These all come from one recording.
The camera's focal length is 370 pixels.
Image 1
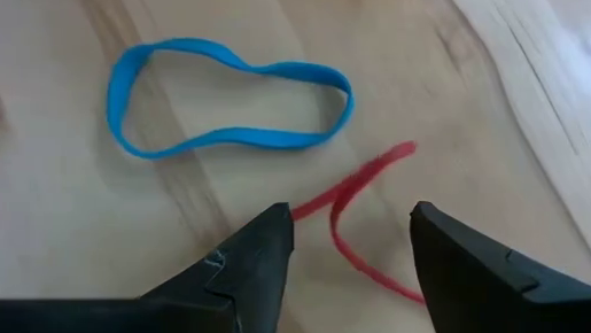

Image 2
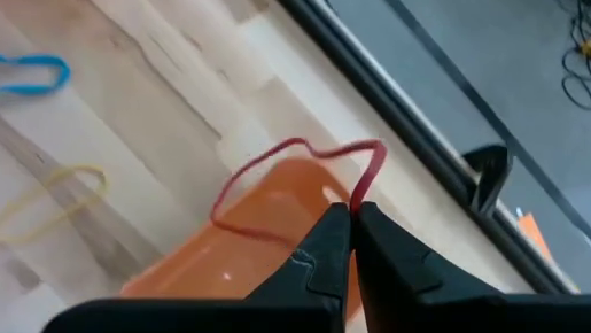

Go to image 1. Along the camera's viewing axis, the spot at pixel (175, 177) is 11.4 cm out.
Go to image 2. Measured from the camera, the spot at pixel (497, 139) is 156.6 cm away.
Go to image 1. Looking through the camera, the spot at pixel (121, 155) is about 11.4 cm away.
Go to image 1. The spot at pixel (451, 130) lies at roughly 11.8 cm from the camera.
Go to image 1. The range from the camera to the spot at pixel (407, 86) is 11.9 cm.
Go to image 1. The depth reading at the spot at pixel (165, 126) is 11.5 cm.
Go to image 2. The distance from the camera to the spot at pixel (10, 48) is 26.6 cm.
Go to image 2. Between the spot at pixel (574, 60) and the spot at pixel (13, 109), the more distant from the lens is the spot at pixel (574, 60).
